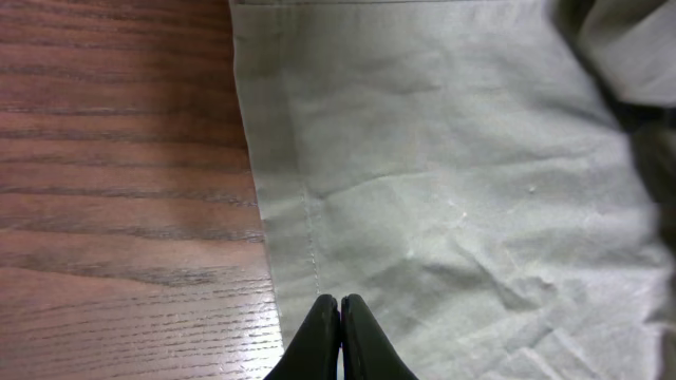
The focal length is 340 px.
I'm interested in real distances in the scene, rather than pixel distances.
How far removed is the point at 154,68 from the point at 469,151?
13.7 cm

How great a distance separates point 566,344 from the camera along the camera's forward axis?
7.88 inches

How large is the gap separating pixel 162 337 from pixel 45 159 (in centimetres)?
8.1

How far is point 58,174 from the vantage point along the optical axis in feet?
0.40

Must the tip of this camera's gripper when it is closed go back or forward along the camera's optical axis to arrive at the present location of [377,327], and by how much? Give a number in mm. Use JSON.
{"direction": "back", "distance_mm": 23}

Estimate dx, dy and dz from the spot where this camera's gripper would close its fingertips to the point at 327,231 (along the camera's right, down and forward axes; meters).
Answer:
(-0.005, -0.016, 0.055)

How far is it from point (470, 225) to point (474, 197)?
14 millimetres

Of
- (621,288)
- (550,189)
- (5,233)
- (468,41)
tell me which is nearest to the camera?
(5,233)

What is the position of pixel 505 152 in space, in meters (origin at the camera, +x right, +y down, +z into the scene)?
(0.080, -0.019, 0.166)

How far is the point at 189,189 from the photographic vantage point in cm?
13.5

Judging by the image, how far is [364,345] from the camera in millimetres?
64

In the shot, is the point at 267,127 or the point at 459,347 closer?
the point at 267,127

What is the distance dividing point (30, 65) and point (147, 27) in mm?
40

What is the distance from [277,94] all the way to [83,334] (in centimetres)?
12.1

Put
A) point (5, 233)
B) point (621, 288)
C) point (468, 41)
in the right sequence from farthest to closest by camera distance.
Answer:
1. point (621, 288)
2. point (468, 41)
3. point (5, 233)

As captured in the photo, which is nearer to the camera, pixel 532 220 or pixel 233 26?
pixel 233 26

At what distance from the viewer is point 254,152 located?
13.9 cm

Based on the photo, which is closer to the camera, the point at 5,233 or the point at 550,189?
the point at 5,233

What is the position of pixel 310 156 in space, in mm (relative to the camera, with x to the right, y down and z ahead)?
(-13, -14, 144)

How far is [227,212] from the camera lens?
140mm

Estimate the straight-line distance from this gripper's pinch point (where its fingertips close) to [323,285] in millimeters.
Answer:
60

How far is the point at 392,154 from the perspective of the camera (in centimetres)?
15.3

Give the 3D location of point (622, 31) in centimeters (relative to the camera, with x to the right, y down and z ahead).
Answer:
(13.7, -7.8, 16.5)

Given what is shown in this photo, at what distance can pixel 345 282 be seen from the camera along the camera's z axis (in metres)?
0.16

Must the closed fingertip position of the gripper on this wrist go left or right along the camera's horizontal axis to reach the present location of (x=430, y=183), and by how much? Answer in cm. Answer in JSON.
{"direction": "right", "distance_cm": 4.2}

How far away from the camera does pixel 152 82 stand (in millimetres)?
127

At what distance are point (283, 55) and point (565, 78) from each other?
0.14 m
